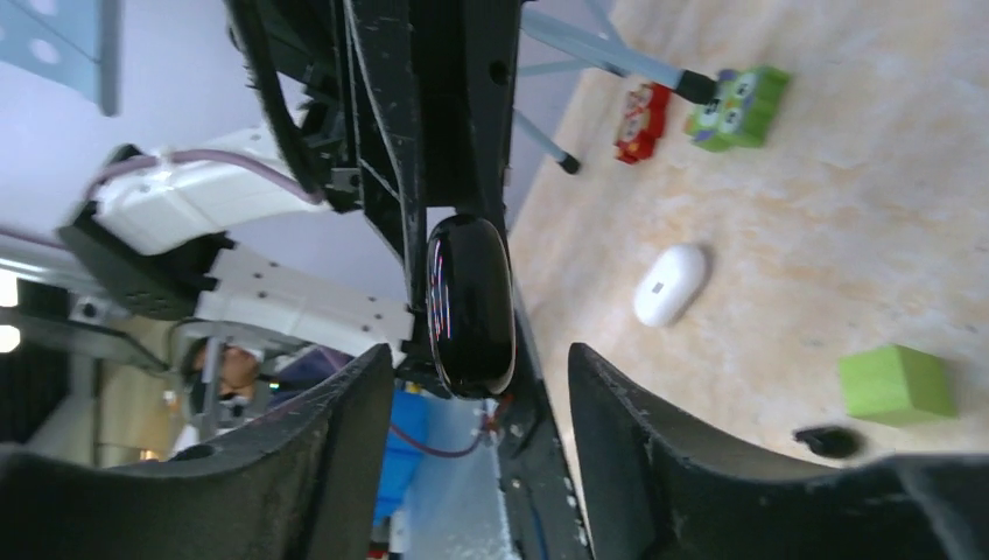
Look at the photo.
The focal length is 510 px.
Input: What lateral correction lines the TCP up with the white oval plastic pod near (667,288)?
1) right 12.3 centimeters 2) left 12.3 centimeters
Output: 1
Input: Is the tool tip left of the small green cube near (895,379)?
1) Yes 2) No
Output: 1
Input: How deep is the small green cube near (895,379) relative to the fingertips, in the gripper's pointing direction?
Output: 1.5 centimeters
